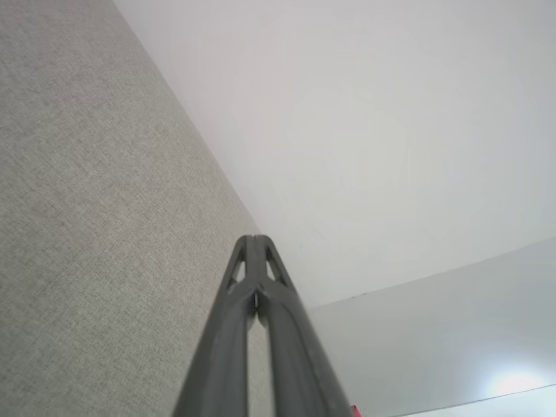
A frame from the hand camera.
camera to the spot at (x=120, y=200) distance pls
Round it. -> 21 cm
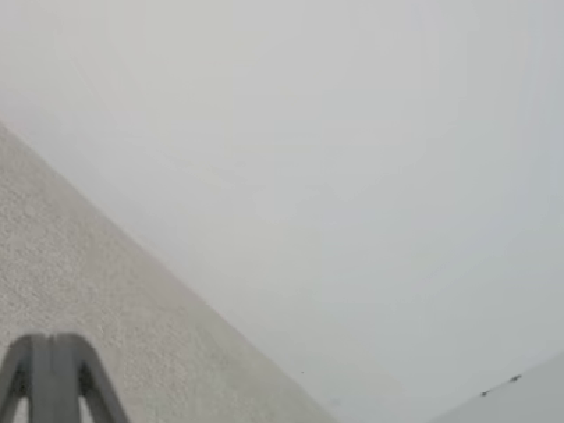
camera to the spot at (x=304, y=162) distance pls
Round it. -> 69 cm
